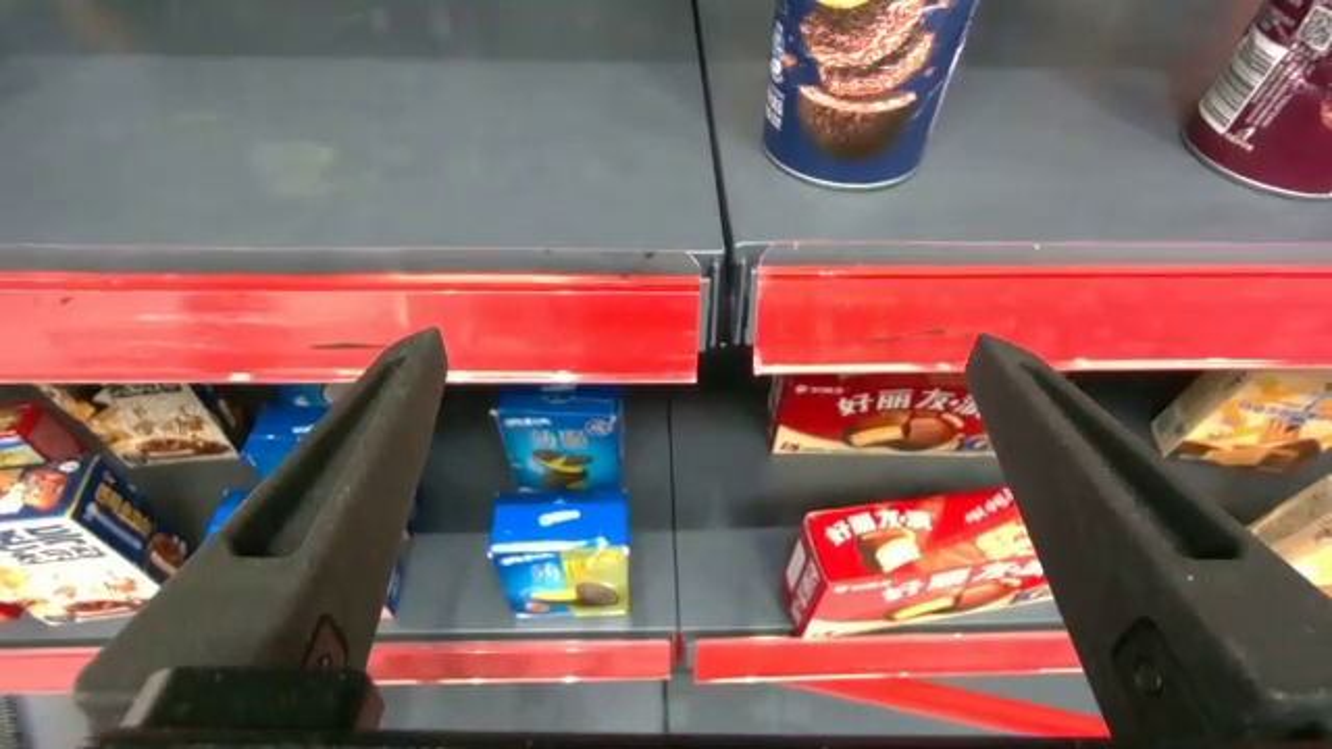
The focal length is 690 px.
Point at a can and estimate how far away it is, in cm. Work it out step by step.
Location: (866, 53)
Endpoints: (769, 94), (943, 94)
Size in the image = 943 - 769 = 174 px
Physical size ~ 6.2 cm
Depth = focal length * physical size / size in the image = 690 * 6.2 / 174 = 24.6 cm
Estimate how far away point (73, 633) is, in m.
0.557
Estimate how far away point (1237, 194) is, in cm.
26.9
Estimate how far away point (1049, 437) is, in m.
0.097
